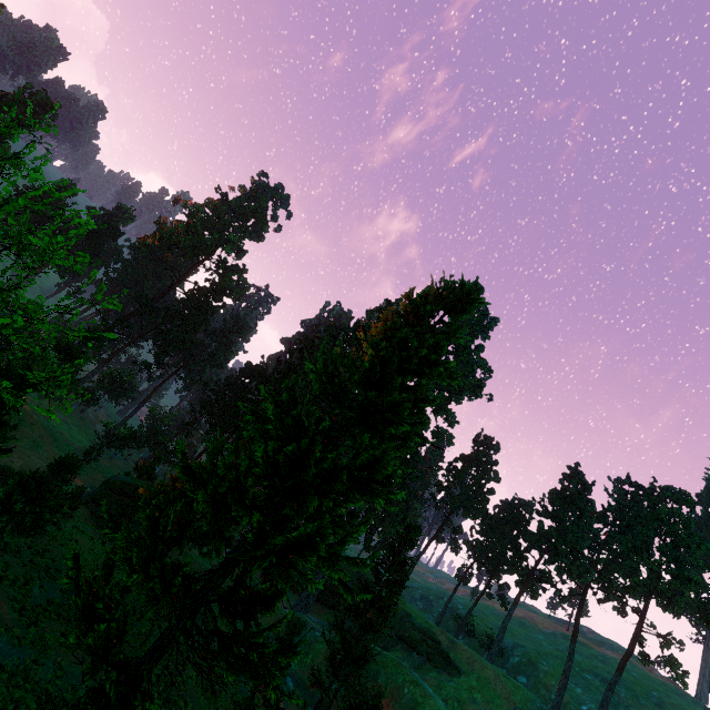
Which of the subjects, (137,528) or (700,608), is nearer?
(137,528)

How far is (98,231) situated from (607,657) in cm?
12286

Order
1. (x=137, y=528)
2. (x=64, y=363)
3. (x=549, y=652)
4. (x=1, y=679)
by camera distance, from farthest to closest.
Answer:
(x=549, y=652) → (x=64, y=363) → (x=137, y=528) → (x=1, y=679)

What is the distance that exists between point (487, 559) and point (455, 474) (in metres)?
13.8

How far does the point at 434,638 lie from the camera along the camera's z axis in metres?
42.4

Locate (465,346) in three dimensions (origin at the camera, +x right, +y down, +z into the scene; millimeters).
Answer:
(18151, -1368, 58375)

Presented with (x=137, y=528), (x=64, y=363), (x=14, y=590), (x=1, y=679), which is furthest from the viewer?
(x=64, y=363)

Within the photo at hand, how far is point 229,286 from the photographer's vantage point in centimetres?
6762

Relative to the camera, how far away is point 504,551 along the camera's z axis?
2128 inches

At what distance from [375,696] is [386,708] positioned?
12244 millimetres

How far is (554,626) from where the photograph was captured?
76.1 m

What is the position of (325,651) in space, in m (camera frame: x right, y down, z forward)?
(-2.87, 28.97, 34.66)

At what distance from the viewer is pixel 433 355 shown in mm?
13391

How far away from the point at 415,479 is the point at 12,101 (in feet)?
305

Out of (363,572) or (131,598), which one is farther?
(363,572)

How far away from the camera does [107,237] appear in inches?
2584

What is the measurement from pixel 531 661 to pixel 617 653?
101ft

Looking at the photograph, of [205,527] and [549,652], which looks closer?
[205,527]

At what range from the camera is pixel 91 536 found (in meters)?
27.8

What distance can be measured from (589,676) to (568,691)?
9.10 metres

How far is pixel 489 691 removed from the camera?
1537 inches

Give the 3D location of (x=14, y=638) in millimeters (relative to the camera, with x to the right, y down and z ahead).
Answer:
(-15205, 12675, 15875)

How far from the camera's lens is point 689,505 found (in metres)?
53.5
